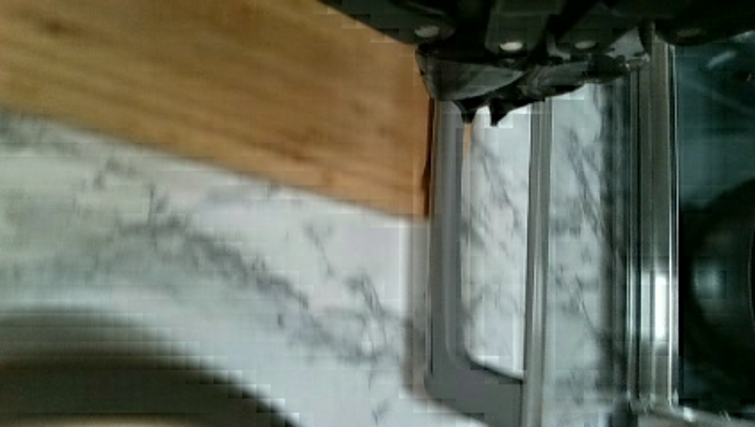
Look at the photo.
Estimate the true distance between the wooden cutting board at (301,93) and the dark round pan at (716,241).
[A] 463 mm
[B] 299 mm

B

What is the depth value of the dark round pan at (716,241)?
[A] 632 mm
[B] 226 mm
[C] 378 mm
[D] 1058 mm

C

